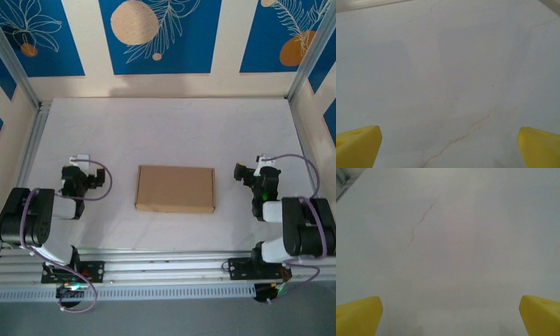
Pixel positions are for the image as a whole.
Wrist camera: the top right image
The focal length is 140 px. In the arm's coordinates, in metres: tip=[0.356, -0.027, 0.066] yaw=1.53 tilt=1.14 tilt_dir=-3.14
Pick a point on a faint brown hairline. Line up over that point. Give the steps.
Faint brown hairline: pixel (465, 136)
Going straight down, the gripper lands at: (454, 152)
Gap right in the picture ≈ 0.011 m
Gap up in the picture ≈ 0.014 m
Picture right, in the arm's axes = (cos(yaw), sin(yaw)) = (cos(1.53), sin(1.53)) = (0.041, 0.999)
Picture up, in the arm's axes = (-sin(yaw), cos(yaw)) = (-0.999, 0.041)
Move = gap right × picture right + gap up × picture up = 0.011 × (0.041, 0.999) + 0.014 × (-0.999, 0.041) = (-0.014, 0.012) m
New position = tip + move = (0.356, -0.027) + (-0.014, 0.012) = (0.342, -0.015) m
Distance to move = √((-0.014)² + 0.012²) = 0.018 m
Lined up to begin with (within 0.02 m)? 0.018 < 0.02, so yes
